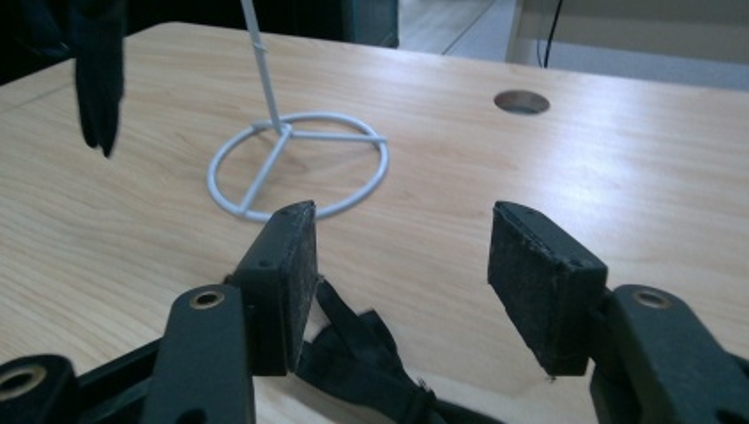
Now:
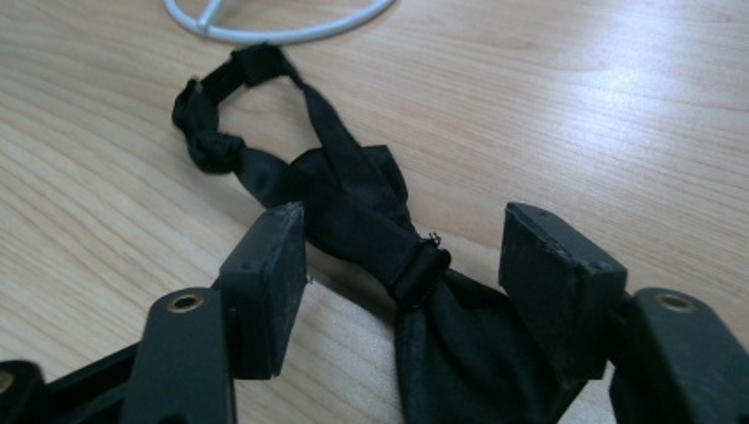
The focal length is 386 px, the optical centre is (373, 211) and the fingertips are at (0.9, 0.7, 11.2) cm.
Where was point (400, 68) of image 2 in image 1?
[389, 238]
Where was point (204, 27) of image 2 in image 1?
[242, 212]
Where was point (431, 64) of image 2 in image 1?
[413, 234]
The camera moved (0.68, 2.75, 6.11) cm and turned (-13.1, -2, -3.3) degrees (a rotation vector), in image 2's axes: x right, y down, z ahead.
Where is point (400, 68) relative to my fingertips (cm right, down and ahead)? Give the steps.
In image 1: (389, 238)
Lens distortion: small
With the camera's turn undone = (389, 238) rotated by (13.1, 2, 3.3) degrees = (404, 150)
Disparity in y = 150 - 68 = 82 px
Pixels from centre = 150 - 211 = -61 px
Depth = (focal length * move down - pixels from centre * move ahead) / disparity = (386 * 2.75 - (-61) * 6.11) / 82 = (1061.5 - (-372.71)) / 82 = 1434.21 / 82 = 17.5 cm
Right of the camera = (x - centre x) * depth / focal length = (400 - 373) * 17.5 / 386 = 1.2 cm
Down from the camera = (y - centre y) * depth / focal length = (68 - 211) * 17.5 / 386 = -6.5 cm
From the fingertips = (right, down, depth) - fingertips = (1.2, -6.5, 17.5) - (0.9, 0.7, 11.2) = (0.3, -7.2, 6.3) cm
Between the fingers? no
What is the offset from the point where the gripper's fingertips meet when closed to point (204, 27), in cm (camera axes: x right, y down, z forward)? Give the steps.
In image 1: (242, 212)
Lens distortion: small
With the camera's turn undone = (242, 212) rotated by (13.1, 2, 3.3) degrees = (256, 115)
Disparity in y = 115 - 27 = 88 px
Pixels from centre = 115 - 211 = -96 px
Depth = (focal length * move down - pixels from centre * move ahead) / disparity = (386 * 2.75 - (-96) * 6.11) / 88 = (1061.5 - (-586.56)) / 88 = 1648.06 / 88 = 18.7 cm
Right of the camera ~ -8.4 cm
Down from the camera ~ -9.1 cm
From the fingertips = (right, down, depth) - fingertips = (-8.4, -9.1, 18.7) - (0.9, 0.7, 11.2) = (-9.3, -9.8, 7.5) cm
Between the fingers? no
